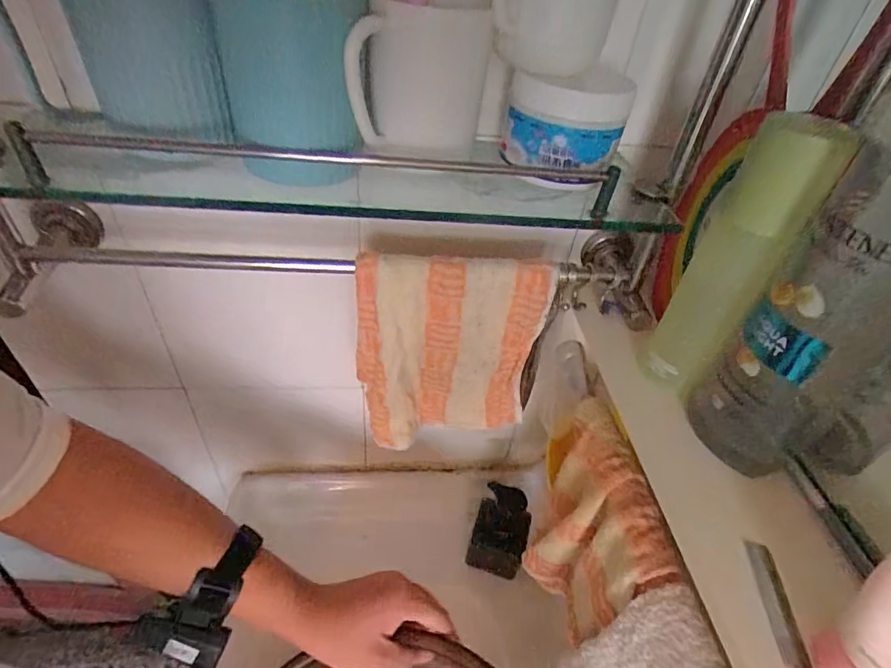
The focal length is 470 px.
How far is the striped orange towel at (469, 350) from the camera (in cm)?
42.6
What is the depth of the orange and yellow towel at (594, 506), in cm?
41.5
